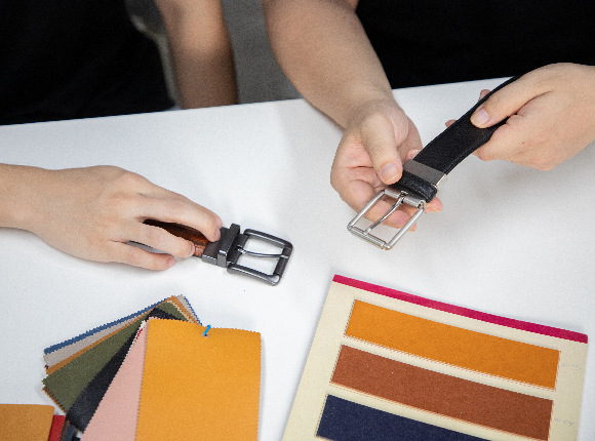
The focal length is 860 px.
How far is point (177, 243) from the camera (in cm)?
74.4
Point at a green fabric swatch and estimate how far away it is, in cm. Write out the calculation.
Location: (93, 361)
Opposite edges: (51, 395), (171, 304)
Size in the image = √((171 − 51)² + (395 − 304)²) = 151 px
Real size ≈ 11.8 cm
Distance = focal length × real size / size in the image = 860 × 11.8 / 151 = 67.2 cm
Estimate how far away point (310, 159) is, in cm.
84.2
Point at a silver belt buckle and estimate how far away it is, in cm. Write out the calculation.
Location: (398, 202)
Opposite edges: (357, 236), (419, 197)
Size in the image = √((419 − 357)² + (236 − 197)²) = 73 px
Real size ≈ 5.9 cm
Distance = focal length × real size / size in the image = 860 × 5.9 / 73 = 69.5 cm
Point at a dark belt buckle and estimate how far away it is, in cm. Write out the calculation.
Location: (238, 249)
Opposite edges: (206, 245), (288, 261)
Size in the image = √((288 − 206)² + (261 − 245)²) = 84 px
Real size ≈ 7.3 cm
Distance = focal length × real size / size in the image = 860 × 7.3 / 84 = 74.7 cm
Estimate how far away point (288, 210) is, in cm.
80.1
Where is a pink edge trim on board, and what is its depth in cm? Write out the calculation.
Location: (464, 310)
Opposite edges: (332, 279), (587, 341)
Size in the image = √((587 − 332)² + (341 − 279)²) = 262 px
Real size ≈ 21.6 cm
Distance = focal length × real size / size in the image = 860 × 21.6 / 262 = 70.9 cm
